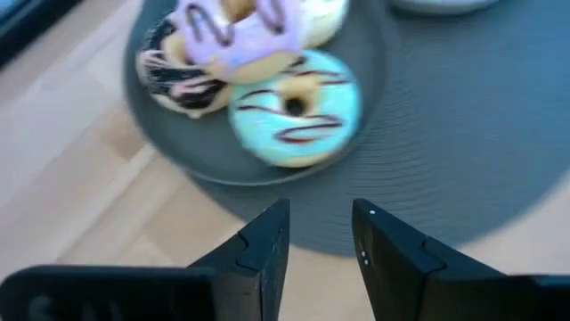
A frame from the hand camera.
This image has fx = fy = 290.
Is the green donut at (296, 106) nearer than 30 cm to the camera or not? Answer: yep
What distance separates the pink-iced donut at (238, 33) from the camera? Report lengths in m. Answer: 0.151 m
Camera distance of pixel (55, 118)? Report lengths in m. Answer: 0.216 m
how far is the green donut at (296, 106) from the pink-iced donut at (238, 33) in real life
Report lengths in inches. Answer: 2.2 in
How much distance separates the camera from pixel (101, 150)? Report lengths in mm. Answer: 208 mm
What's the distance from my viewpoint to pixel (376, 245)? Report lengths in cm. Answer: 8.2 cm
